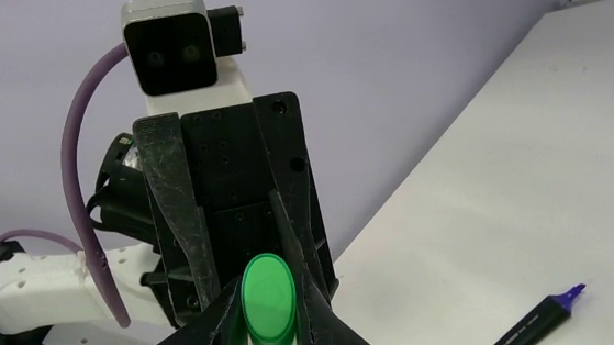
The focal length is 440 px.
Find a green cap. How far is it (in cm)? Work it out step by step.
Location: (268, 293)
Edge pixels: (243, 308), (294, 308)
Size in pixels = 294 − 243 = 51 px
Physical size ≈ 1.4 cm
Depth = focal length × physical size / size in pixels = 440 × 1.4 / 51 = 12.1 cm
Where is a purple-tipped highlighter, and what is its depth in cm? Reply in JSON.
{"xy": [554, 310], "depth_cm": 38.3}
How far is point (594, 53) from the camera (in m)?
0.56
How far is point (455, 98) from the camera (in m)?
0.75
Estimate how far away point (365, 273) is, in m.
0.66
